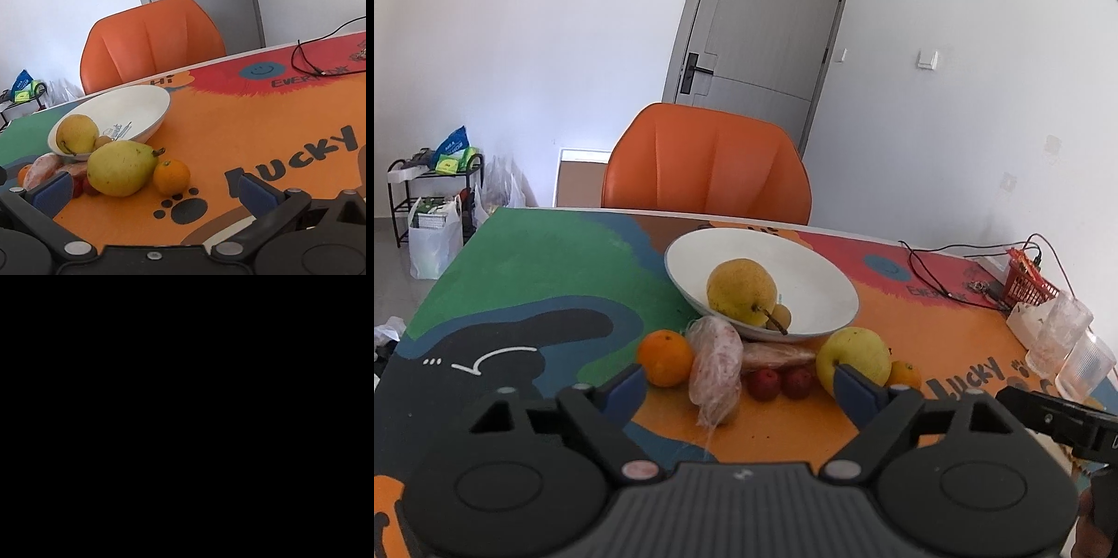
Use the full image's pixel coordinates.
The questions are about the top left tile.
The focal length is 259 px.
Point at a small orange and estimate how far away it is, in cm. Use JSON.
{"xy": [171, 176], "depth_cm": 24.9}
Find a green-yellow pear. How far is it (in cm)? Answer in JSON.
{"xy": [121, 167], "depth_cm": 25.3}
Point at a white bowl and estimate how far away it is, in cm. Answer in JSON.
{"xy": [143, 102], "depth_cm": 43.8}
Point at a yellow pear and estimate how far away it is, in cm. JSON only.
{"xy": [77, 134], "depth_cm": 33.2}
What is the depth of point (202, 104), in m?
0.42
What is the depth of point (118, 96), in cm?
47.1
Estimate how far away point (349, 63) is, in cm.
38.9
